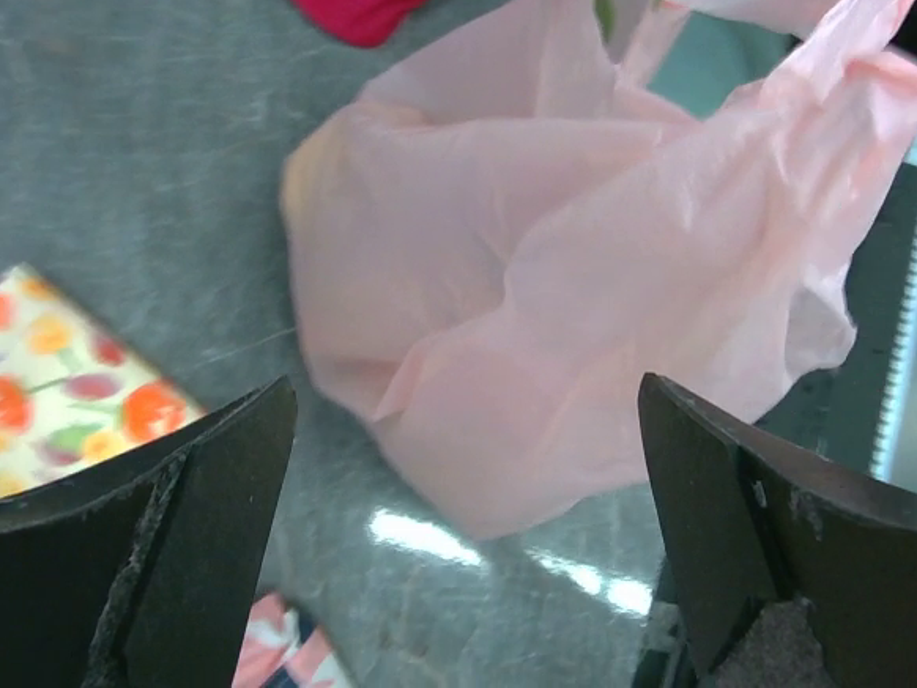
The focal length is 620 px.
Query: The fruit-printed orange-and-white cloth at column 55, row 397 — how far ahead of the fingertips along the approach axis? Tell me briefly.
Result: About 13.3 centimetres along the axis.
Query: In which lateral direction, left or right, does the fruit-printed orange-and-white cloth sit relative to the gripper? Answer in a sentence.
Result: That's left.
